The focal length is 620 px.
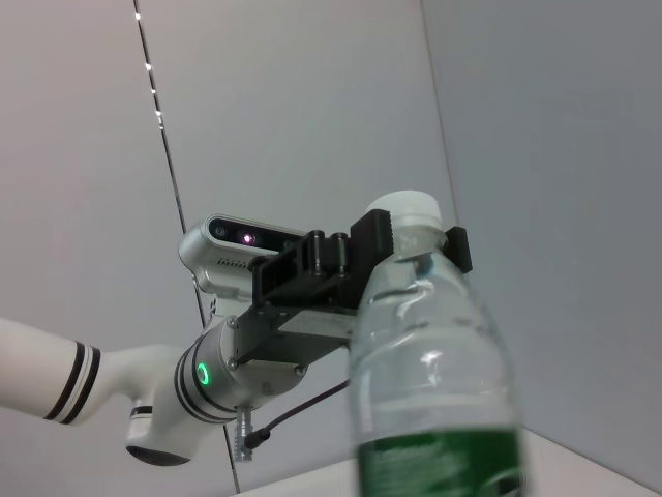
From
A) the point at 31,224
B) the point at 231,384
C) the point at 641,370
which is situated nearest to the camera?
the point at 231,384

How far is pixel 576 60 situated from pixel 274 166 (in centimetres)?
37.2

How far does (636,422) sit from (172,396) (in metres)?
0.457

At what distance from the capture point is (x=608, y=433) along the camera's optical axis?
66.4cm

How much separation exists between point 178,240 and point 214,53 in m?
0.233

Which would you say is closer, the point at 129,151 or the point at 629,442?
the point at 629,442

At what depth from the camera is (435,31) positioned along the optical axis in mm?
821

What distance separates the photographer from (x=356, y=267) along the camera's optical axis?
0.775ft

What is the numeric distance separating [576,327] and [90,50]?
62.8 centimetres

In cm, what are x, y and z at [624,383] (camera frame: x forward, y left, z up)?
(62.5, -28.3, -13.1)

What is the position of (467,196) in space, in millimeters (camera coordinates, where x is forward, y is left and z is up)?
(829, -171, 72)

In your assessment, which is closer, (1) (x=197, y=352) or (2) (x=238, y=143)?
(1) (x=197, y=352)

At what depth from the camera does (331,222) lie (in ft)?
2.689

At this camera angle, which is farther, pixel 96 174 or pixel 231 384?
pixel 96 174

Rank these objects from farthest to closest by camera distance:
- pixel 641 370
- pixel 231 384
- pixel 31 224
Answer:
pixel 31 224
pixel 641 370
pixel 231 384

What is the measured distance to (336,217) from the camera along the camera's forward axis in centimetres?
82.2

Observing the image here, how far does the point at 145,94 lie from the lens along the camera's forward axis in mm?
748

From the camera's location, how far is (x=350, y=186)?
2.709 feet

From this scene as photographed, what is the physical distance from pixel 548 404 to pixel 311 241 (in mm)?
607

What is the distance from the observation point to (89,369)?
17.24 inches

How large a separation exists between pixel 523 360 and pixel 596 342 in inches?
5.69

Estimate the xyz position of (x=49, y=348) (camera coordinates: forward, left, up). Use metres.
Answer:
(0.431, 0.197, -0.067)

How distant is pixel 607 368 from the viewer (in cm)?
64.2
